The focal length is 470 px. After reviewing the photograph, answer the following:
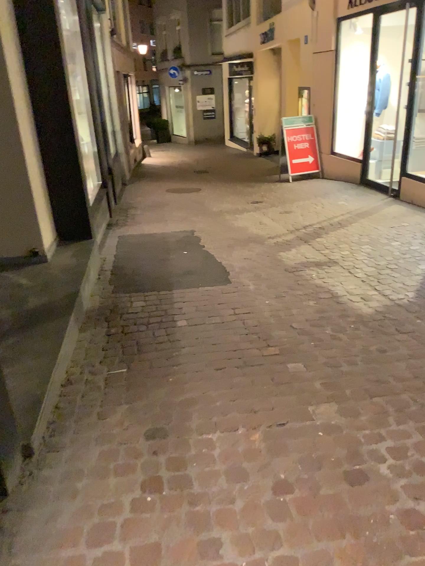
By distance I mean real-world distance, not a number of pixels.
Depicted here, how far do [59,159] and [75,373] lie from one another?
239cm

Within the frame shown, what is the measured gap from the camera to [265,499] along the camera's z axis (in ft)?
5.51

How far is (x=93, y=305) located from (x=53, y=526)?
205 cm

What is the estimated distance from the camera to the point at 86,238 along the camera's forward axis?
4.53m

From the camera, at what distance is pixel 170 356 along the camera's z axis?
2754 mm

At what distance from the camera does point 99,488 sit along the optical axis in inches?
69.0

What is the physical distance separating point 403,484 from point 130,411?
1204 millimetres

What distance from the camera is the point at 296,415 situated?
2152 millimetres

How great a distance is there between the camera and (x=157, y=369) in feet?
8.57

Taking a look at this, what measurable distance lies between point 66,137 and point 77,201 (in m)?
0.58

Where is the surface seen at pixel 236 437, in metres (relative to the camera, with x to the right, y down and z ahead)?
(0.11, 0.69, 2.01)

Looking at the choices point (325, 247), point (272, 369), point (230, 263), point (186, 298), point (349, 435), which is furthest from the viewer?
point (325, 247)

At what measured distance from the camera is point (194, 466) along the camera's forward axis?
6.08 ft

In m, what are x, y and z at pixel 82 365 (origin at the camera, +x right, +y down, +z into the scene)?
(-0.74, 0.50, 2.69)

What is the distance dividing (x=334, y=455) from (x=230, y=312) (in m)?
1.56

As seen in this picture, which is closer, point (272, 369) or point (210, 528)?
point (210, 528)

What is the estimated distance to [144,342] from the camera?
2938 mm

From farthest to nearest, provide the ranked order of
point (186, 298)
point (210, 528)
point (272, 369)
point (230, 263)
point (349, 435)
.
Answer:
point (230, 263), point (186, 298), point (272, 369), point (349, 435), point (210, 528)

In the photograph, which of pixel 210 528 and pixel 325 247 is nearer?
pixel 210 528

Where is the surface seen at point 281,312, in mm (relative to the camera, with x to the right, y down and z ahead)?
(488, 245, 3297)

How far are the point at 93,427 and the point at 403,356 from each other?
67.2 inches

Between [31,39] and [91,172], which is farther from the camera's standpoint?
[91,172]

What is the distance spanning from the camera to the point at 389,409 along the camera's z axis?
7.11 feet
